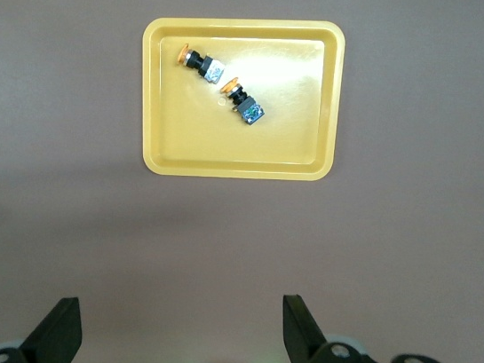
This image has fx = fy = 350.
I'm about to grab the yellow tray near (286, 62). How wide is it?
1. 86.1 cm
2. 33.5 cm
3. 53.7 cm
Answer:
2
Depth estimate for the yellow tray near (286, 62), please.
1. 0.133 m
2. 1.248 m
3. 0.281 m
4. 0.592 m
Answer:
4
